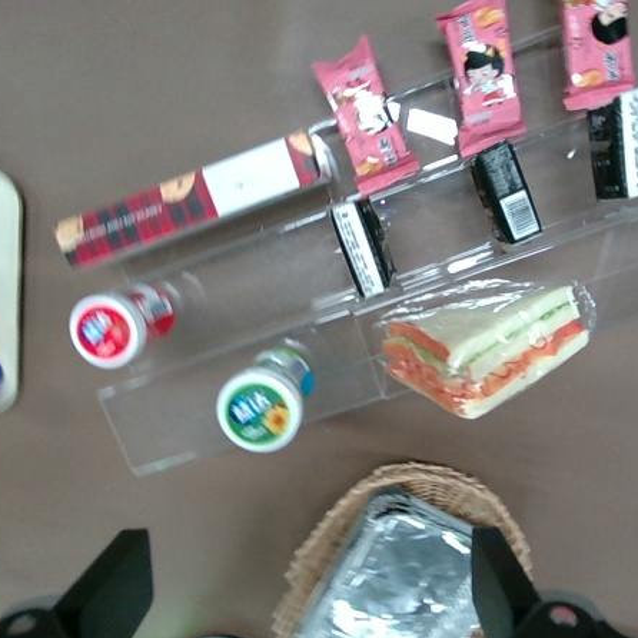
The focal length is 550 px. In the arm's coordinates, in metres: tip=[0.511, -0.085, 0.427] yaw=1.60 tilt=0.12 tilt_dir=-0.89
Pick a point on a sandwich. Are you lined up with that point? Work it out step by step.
Sandwich: at (488, 348)
Spot straight below the gripper: (375, 337)
Error right in the picture ~ 0.074 m
Error up in the picture ~ 0.010 m
Picture right, in the arm's axes = (cos(yaw), sin(yaw)) = (cos(1.60), sin(1.60)) = (-0.029, 1.000)
Picture up, in the arm's axes = (-sin(yaw), cos(yaw)) = (-1.000, -0.029)
Move = error right * picture right + error up * picture up = 0.074 * (-0.029, 1.000) + 0.010 * (-1.000, -0.029) = (-0.012, 0.074) m
New position = tip + move = (0.511, -0.085) + (-0.012, 0.074) = (0.499, -0.011) m
Length of the move = sqrt((-0.012)**2 + 0.074**2) = 0.075 m
Lined up (within 0.02 m)? 0.075 >= 0.02, so no
